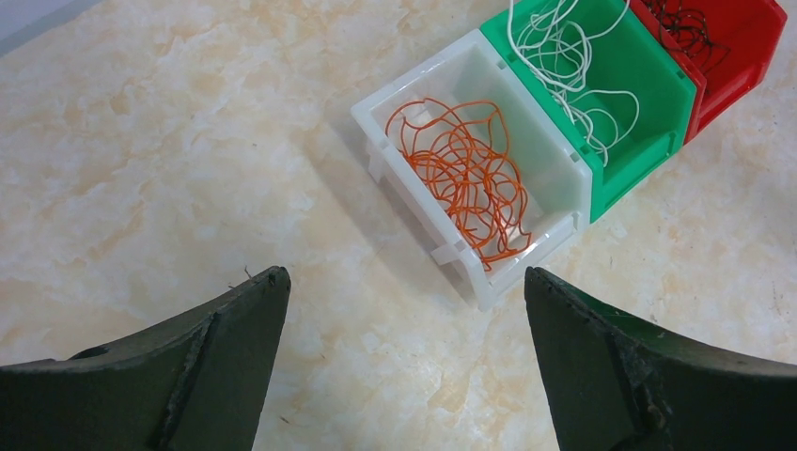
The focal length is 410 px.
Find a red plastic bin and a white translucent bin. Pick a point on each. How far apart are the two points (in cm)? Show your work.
Red plastic bin: at (745, 23), depth ≈ 37.0 cm
White translucent bin: at (463, 75), depth ≈ 33.5 cm
Offset across the image ≈ 27.3 cm
Depth offset = 37.0 − 33.5 = 3.5 cm
Straight-line distance = √(offset across the image² + depth offset²) = √(27.3² + 3.5²) = 27.5 cm
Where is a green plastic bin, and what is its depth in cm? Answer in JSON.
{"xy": [634, 68], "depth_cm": 34.8}
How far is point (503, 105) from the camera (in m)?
0.324
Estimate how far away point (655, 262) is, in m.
0.380
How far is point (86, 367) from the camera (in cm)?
6.1
